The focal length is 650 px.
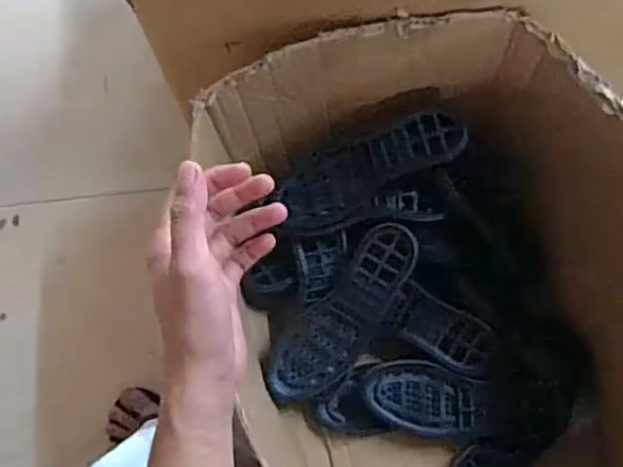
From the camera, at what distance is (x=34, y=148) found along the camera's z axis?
1.00 m

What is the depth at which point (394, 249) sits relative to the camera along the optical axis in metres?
0.80

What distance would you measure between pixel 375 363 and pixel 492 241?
8.26 inches

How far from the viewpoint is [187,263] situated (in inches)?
13.02

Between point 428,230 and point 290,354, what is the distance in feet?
0.75

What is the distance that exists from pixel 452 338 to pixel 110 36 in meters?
0.69

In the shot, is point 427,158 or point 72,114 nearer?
point 427,158

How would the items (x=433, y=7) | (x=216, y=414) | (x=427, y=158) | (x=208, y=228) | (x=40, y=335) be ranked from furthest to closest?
(x=40, y=335), (x=427, y=158), (x=433, y=7), (x=208, y=228), (x=216, y=414)

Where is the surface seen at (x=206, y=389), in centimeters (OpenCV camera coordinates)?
(-5.5, 8.3, 34.2)

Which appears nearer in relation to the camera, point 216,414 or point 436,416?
point 216,414

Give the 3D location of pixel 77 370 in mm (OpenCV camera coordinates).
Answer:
(-332, 196, 935)

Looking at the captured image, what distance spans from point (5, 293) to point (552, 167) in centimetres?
74.6

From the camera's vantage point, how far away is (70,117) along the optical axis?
102.5cm

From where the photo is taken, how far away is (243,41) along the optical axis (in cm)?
71.2

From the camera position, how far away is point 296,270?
81.7cm

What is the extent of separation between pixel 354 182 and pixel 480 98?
0.18m

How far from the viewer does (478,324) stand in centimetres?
80.0

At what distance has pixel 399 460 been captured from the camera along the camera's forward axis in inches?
31.91

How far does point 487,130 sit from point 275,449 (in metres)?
0.45

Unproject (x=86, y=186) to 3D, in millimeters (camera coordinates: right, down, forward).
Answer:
(-349, -72, 1034)

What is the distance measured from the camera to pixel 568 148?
0.70 metres

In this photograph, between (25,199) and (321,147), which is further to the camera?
(25,199)

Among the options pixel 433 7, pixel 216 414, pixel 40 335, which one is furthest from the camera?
pixel 40 335
